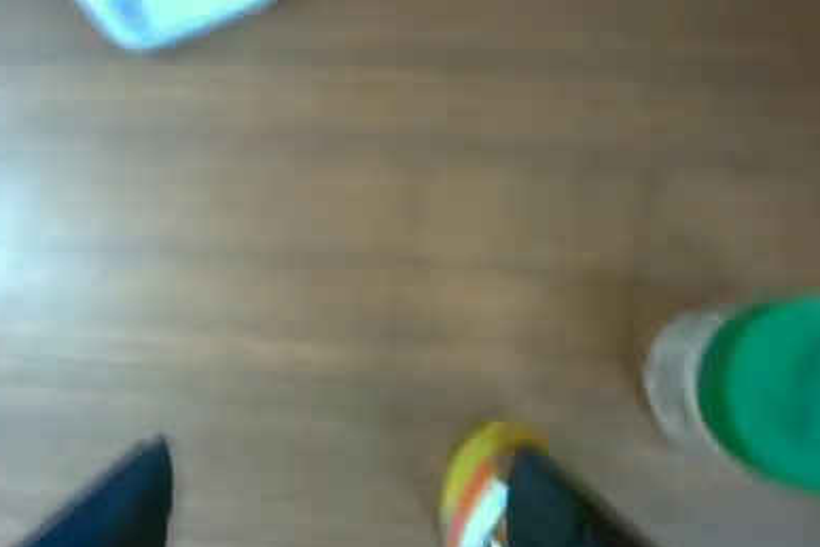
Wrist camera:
Q: State the lateral offset of the green-lidded jar at (791, 378) with respect to the gripper tips. Use a full sentence.
A: To line the gripper up with the green-lidded jar at (791, 378), it needs to move 14.9 cm to the right.
Q: How far ahead, along the approach direction, is the green-lidded jar at (791, 378) from the gripper fingers? Use a full sentence.
A: The along-axis distance from the fingertips to the green-lidded jar at (791, 378) works out to 11.3 cm.
